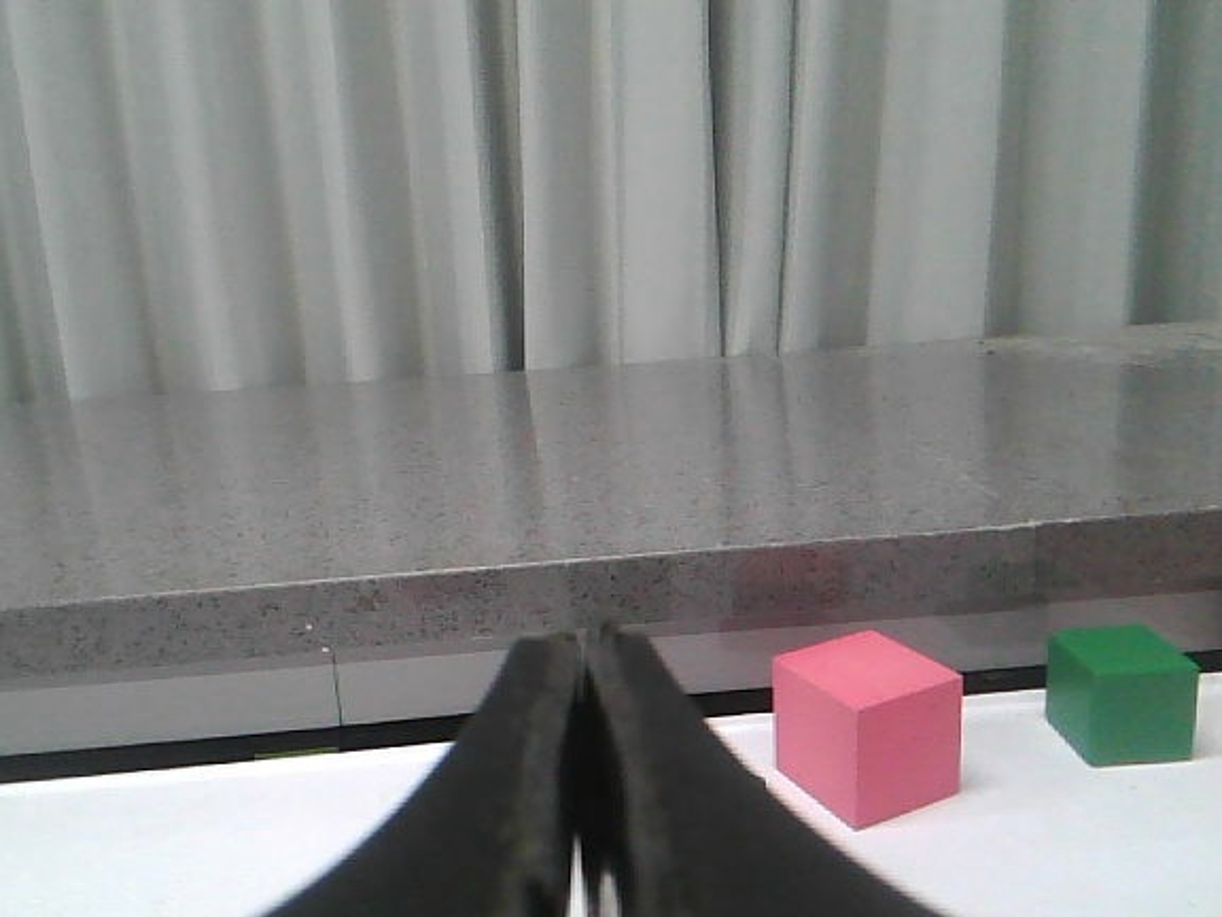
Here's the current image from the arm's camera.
<question>Need depth of the pink cube at (866, 710) from the camera. A rough figure will do.</question>
<answer>Maybe 445 mm.</answer>
<question>How wide do my fingers need to spread to hold the pink cube at (866, 710)? A rough figure will do.</question>
<answer>83 mm</answer>
